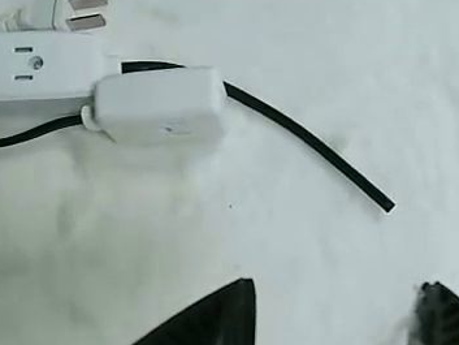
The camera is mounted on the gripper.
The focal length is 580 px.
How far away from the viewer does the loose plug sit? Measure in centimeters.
Roughly 23.3 cm from the viewpoint.
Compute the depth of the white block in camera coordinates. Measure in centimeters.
It's 21.9 cm away.
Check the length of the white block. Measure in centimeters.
close to 5.8 cm
